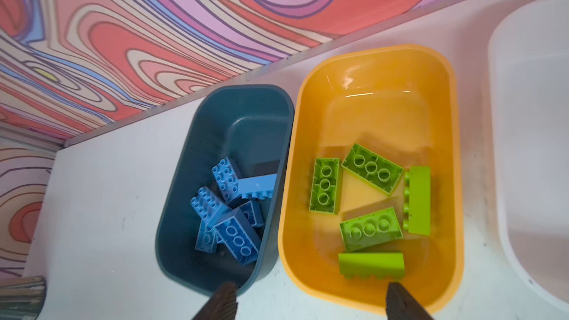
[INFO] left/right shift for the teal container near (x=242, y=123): 4.1 inches left
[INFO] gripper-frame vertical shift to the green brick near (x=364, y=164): 1.3 inches down
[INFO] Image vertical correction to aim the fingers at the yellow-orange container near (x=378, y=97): up
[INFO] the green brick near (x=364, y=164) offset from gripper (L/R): 2.8 inches right
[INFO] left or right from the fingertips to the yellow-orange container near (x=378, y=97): right
